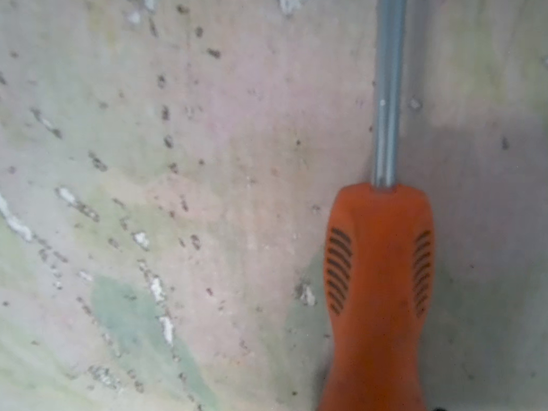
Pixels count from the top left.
What's the distance from my viewpoint to the spot at pixel column 257, row 144?
Answer:
Maybe 8.6 centimeters.
Let me know the depth of the spot at pixel column 402, row 19.
Answer:
The camera is 6.7 centimeters from the spot at pixel column 402, row 19.
Give an estimate of the distance between the spot at pixel column 525, row 333 and the spot at pixel column 257, row 144.
Answer:
About 8.0 centimeters, straight-line.
Camera distance of the spot at pixel column 157, row 19?
Answer:
About 8.5 centimeters from the camera.
